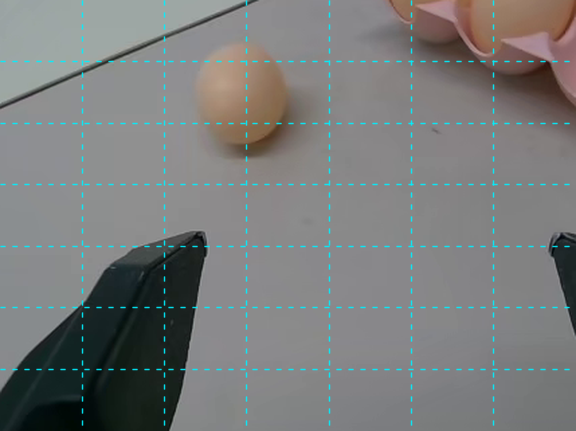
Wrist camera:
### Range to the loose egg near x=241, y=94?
0.209 meters

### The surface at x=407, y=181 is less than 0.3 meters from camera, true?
yes

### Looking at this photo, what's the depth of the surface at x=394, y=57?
0.246 meters

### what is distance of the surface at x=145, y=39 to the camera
0.312 meters

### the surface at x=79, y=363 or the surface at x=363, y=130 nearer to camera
the surface at x=79, y=363

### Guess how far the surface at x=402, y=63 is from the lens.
0.241 meters

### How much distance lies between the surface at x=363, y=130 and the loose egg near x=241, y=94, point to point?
0.052 meters

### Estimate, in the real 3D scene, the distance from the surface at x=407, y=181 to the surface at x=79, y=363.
0.150 meters

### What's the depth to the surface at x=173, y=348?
0.084 meters

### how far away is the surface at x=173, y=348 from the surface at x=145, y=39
0.267 meters

